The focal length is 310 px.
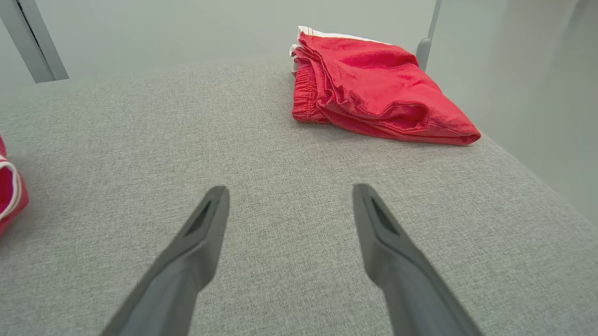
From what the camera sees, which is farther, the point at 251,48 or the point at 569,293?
the point at 251,48

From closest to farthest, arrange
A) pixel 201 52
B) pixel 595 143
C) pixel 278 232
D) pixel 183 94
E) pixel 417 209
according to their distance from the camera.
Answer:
pixel 278 232, pixel 417 209, pixel 183 94, pixel 201 52, pixel 595 143

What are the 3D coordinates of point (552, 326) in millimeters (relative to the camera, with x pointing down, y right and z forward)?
(89, 142, 175)

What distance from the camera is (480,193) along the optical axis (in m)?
0.243

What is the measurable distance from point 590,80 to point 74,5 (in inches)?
86.37

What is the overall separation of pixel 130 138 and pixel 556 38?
268.3cm

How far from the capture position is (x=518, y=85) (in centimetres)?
156.0

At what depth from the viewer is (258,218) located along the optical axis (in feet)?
0.682

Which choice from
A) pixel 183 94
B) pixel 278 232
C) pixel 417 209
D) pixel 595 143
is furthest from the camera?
pixel 595 143

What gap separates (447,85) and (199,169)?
1.572 metres

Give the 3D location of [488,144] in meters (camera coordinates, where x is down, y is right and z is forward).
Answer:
(-0.022, 0.176, 0.297)

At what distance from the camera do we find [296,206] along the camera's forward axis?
0.218 meters

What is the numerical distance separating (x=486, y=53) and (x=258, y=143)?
2.049 m

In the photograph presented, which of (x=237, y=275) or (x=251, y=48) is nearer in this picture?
(x=237, y=275)

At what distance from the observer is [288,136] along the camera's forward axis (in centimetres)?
28.1

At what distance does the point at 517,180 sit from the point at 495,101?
141.2 centimetres

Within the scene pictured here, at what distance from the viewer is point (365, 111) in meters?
0.262

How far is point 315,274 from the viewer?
18.3 cm

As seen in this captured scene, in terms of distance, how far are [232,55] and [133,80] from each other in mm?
431

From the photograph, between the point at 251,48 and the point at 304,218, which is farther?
the point at 251,48

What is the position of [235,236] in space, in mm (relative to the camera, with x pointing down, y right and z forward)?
(44, -41, 197)

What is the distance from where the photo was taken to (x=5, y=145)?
254mm

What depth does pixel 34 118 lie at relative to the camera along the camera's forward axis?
0.291 metres
